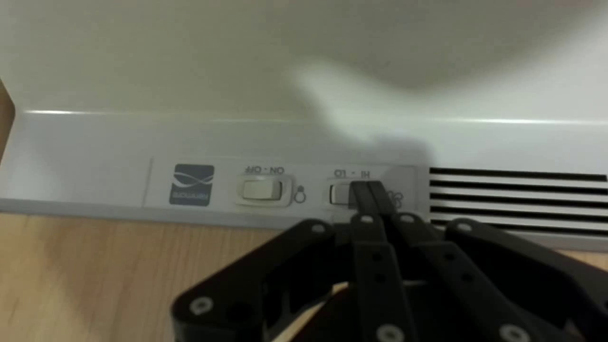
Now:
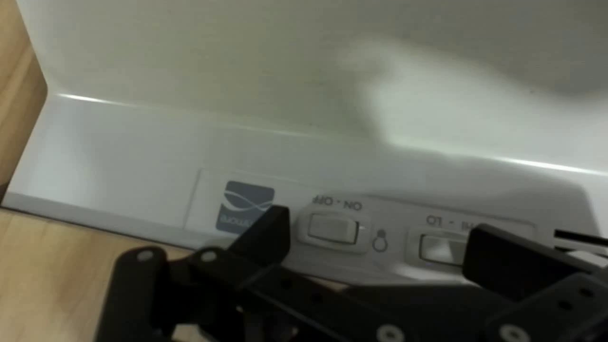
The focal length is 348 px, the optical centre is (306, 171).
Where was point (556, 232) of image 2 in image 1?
[431, 170]
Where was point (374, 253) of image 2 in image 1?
[296, 205]
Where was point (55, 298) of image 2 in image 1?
[41, 273]
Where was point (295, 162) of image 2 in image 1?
[229, 142]
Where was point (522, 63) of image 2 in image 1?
[372, 43]
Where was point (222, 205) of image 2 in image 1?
[173, 184]
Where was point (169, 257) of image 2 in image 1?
on the gripper
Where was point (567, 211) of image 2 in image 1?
[437, 153]
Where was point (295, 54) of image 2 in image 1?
[210, 55]
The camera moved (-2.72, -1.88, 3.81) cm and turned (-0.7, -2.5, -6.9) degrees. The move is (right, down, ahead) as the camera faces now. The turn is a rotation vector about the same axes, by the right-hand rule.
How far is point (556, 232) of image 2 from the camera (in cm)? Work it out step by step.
Same point in image 1: (431, 170)
Lens distortion: small
With the camera's turn undone = (431, 170) rotated by (0.7, 2.5, 6.9) degrees = (448, 182)
Shift in x = 448 - 556 = -108 px
Pixels from centre = 448 - 306 = 142 px
Depth = (focal length * move right - pixels from centre * move ahead) / shift = (348 * (-2.72) - 142 * 3.81) / (-108) = (-946.56 - 541.02) / (-108) = -1487.58 / (-108) = 13.8 cm
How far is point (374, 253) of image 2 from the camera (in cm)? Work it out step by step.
Same point in image 1: (296, 205)
Lens distortion: small
With the camera's turn undone = (296, 205) rotated by (0.7, 2.5, 6.9) degrees = (307, 200)
Shift in x = 307 - 374 = -67 px
Pixels from centre = 307 - 306 = 1 px
Depth = (focal length * move right - pixels from centre * move ahead) / shift = (348 * (-2.72) - 1 * 3.81) / (-67) = (-946.56 - 3.81) / (-67) = -950.37 / (-67) = 14.2 cm
